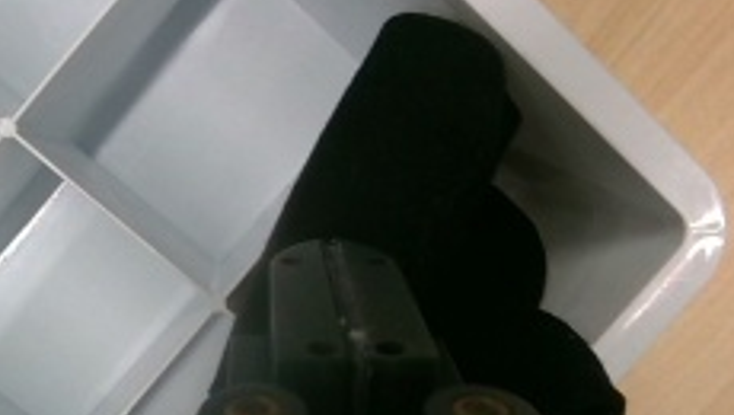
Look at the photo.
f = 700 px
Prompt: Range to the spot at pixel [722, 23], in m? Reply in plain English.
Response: Estimated at 0.232 meters.

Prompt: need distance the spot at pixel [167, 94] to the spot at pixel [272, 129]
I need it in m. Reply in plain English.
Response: Best guess: 0.032 meters.

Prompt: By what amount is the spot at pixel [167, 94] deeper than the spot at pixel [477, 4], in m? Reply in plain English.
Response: 0.064 meters behind.

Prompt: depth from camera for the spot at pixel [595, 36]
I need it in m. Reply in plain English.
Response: Depth: 0.224 meters.

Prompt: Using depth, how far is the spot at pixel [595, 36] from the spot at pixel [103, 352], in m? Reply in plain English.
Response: It comes to 0.176 meters.

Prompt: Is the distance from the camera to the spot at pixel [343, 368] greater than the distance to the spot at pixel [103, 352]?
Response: no

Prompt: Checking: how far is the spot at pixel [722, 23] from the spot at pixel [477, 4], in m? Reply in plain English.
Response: Straight line: 0.134 meters.

